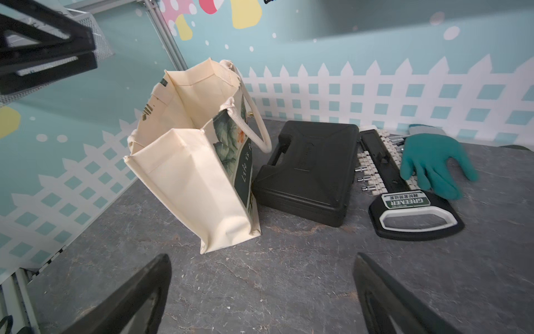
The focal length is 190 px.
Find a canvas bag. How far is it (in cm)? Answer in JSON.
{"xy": [190, 159], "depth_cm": 27.6}
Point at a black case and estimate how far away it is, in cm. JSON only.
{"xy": [304, 187], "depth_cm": 36.5}
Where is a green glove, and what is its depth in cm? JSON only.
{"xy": [429, 149], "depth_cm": 39.2}
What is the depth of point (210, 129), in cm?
24.4
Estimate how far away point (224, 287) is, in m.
0.34
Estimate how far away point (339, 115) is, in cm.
57.4
